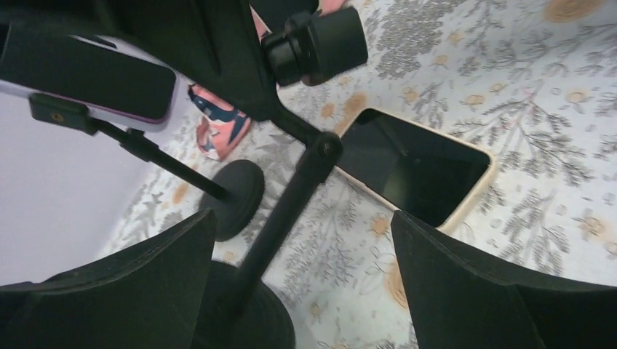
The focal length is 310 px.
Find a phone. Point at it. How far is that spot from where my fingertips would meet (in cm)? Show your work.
Where the fingertips would meet: at (305, 217), depth ≈ 14.9 cm
Phone: at (425, 171), depth ≈ 24.9 cm
Forward = object depth − fingertip depth = 24.9 − 14.9 = 10.0 cm
Right of the fingertips ≈ 9.4 cm
Down from the fingertips ≈ -2.4 cm
Distance = √(forward² + right² + down²) = √(10.0² + 9.4² + (-2.4)²) = 13.9 cm
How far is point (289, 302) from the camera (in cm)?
28.4
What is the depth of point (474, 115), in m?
0.26
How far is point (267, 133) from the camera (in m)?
0.44
